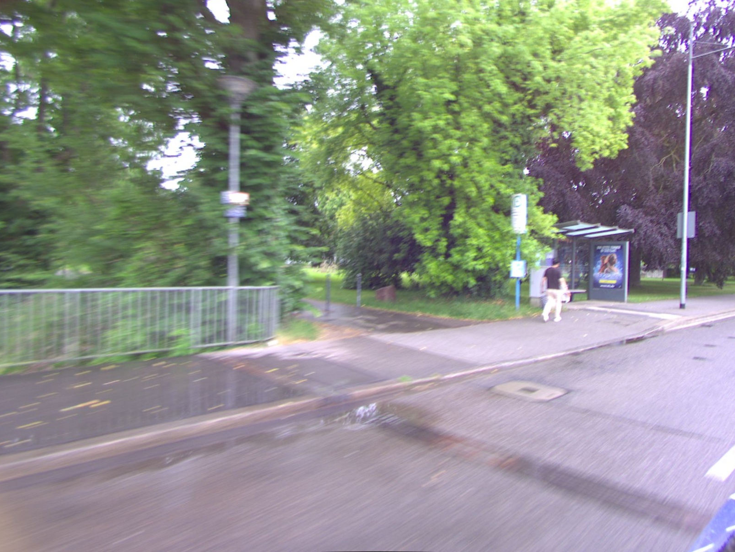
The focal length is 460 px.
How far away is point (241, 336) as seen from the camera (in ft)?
25.3

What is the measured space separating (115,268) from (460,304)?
9.08 meters

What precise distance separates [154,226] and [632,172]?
27561 mm

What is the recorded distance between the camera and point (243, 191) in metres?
8.41

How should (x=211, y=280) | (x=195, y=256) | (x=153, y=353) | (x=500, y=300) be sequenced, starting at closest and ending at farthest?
(x=153, y=353) → (x=195, y=256) → (x=211, y=280) → (x=500, y=300)

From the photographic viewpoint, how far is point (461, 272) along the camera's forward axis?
44.9 feet

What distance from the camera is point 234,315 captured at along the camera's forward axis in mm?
7867

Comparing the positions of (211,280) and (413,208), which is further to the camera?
(413,208)

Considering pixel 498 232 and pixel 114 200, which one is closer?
pixel 114 200

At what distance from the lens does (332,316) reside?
11997 millimetres

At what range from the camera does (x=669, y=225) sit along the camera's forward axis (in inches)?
824

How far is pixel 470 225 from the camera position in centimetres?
1332

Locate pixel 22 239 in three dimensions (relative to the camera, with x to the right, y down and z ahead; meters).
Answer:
(-12.98, -1.33, 17.49)

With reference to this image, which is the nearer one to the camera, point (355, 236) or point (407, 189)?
point (407, 189)

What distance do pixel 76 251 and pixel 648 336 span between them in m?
12.6

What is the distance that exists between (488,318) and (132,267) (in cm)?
870

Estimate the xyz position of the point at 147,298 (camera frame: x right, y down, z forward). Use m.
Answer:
(-3.94, 0.38, 8.26)

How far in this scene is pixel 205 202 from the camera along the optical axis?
303 inches

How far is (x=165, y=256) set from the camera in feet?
27.1

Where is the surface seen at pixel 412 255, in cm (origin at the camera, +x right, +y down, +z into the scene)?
(200, -86, 2033)

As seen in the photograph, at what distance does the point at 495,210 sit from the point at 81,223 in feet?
38.9

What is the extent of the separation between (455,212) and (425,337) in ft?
15.4

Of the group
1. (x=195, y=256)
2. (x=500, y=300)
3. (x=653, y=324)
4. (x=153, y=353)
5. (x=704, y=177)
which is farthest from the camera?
(x=704, y=177)
